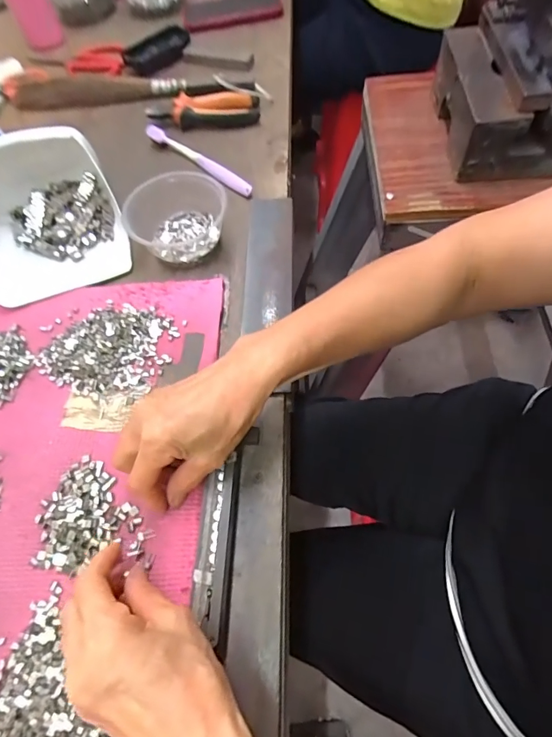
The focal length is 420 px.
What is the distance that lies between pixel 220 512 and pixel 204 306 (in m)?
0.206

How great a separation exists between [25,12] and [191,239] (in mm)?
557

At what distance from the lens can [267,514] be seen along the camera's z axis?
33.8 centimetres

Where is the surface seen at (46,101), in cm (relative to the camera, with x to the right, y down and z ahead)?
(-34.3, -39.9, 63.4)

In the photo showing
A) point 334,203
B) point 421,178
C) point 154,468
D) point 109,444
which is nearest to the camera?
point 154,468

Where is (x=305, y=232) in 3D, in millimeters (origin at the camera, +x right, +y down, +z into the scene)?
(102, -478, 1485)

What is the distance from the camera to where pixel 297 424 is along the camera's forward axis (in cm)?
49.1

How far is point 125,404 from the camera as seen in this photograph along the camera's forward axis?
1.240ft

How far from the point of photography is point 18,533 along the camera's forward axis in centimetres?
33.3

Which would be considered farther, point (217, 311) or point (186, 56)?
point (186, 56)

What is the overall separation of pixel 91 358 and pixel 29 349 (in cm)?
7.2

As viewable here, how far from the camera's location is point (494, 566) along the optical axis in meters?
0.354

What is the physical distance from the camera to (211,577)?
0.292 metres

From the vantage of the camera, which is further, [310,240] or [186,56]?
[310,240]

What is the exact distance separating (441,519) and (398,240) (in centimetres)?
35.3

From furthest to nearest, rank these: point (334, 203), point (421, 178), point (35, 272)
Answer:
point (334, 203) → point (421, 178) → point (35, 272)

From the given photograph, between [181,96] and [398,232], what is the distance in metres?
0.343

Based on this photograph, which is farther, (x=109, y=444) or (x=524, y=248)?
(x=109, y=444)

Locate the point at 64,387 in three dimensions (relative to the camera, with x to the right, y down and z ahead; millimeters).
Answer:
(-195, 17, 391)

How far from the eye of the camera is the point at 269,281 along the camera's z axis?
43.8cm

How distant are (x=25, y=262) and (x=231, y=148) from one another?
0.288 m

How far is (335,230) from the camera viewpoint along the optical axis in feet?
3.072

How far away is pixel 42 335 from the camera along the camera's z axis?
42.1 centimetres
